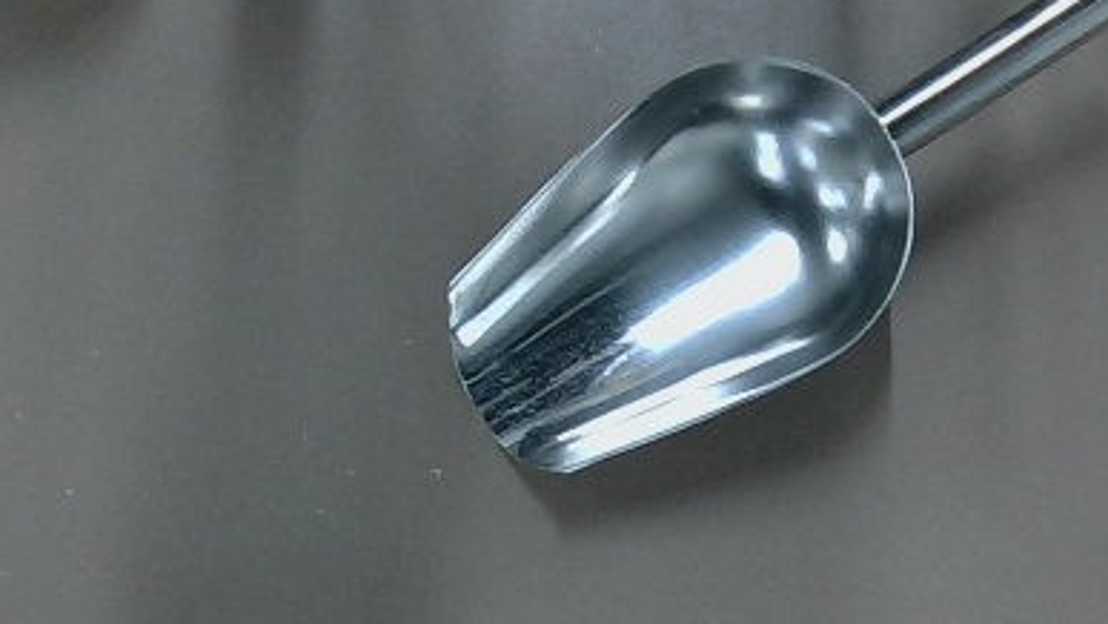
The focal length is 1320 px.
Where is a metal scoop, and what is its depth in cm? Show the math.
Pixel: (722, 241)
Edge pixels: (462, 374), (1068, 51)
Size in pixels = √((1068 - 462)² + (374 - 51)²) = 687 px
Real size ≈ 20.3 cm
Depth = focal length × real size / size in pixels = 1320 × 20.3 / 687 = 39.0 cm
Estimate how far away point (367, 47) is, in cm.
43.5
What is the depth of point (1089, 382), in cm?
41.9
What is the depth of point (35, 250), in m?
0.424
